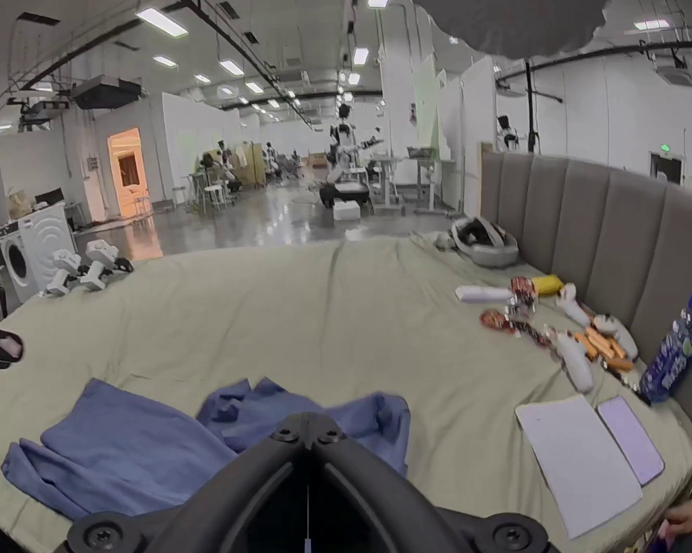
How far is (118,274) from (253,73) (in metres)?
7.507

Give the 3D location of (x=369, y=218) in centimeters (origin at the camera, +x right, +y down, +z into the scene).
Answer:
(30.6, -72.0, 366.2)

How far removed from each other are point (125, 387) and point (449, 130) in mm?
4175

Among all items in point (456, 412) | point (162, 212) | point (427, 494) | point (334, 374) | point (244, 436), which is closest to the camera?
point (427, 494)

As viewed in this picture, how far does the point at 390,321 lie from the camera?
600 mm

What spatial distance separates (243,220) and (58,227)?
8.545 feet

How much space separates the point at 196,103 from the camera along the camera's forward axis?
6137mm

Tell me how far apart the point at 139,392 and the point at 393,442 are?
0.419 m

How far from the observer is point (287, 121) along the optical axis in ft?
21.555

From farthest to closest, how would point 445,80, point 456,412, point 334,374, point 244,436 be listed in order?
point 445,80
point 334,374
point 456,412
point 244,436

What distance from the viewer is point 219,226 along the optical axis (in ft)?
13.049

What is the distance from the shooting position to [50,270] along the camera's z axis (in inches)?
67.80

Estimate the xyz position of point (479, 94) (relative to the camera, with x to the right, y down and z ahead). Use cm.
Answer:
(138.4, -182.4, 246.2)

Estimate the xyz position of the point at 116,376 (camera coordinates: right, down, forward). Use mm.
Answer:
(-427, 186, 419)

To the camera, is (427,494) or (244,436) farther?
(244,436)

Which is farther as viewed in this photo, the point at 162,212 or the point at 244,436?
the point at 162,212

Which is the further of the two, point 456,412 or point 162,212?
point 162,212

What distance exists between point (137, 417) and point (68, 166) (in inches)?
324.83

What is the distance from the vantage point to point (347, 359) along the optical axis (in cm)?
49.2

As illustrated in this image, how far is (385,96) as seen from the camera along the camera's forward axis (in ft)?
17.296

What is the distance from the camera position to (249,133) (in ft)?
21.550

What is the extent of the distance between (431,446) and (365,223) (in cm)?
324.9

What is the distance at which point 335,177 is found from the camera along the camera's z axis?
4199mm
